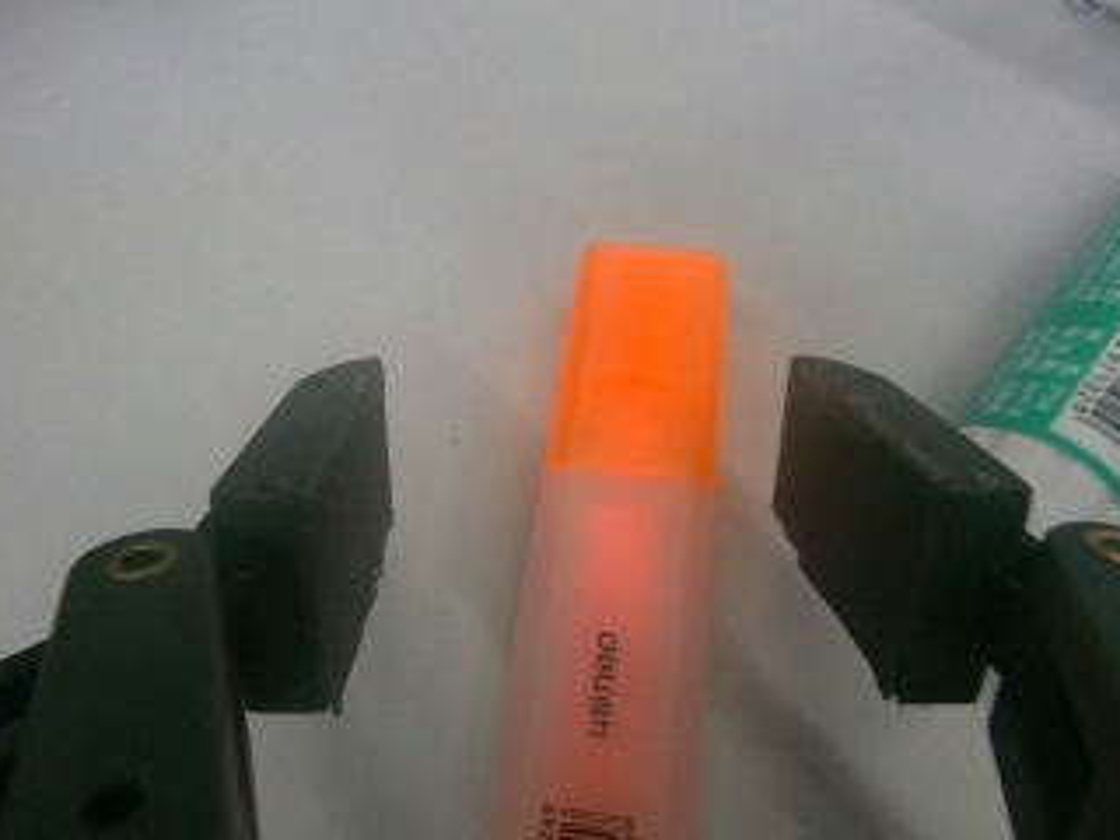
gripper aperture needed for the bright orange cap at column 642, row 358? It measures about 2.3 centimeters.
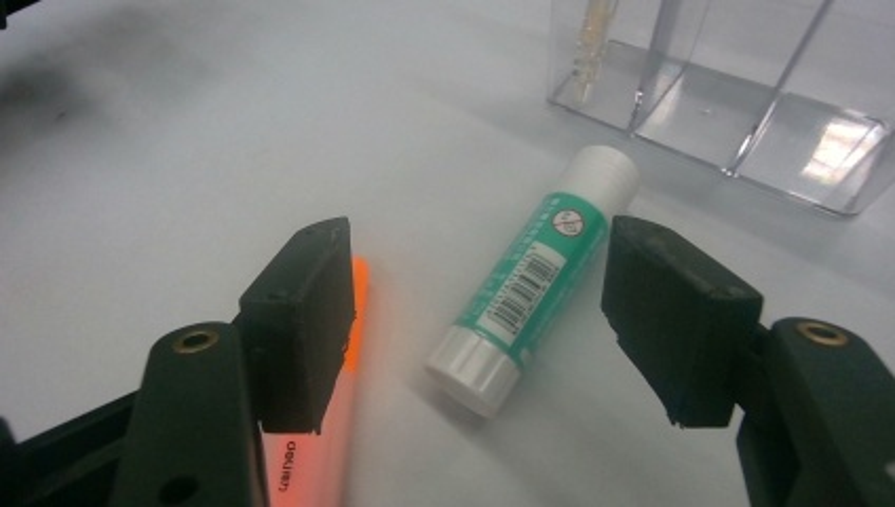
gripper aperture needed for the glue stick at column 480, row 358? It measures about 2.2 centimeters.
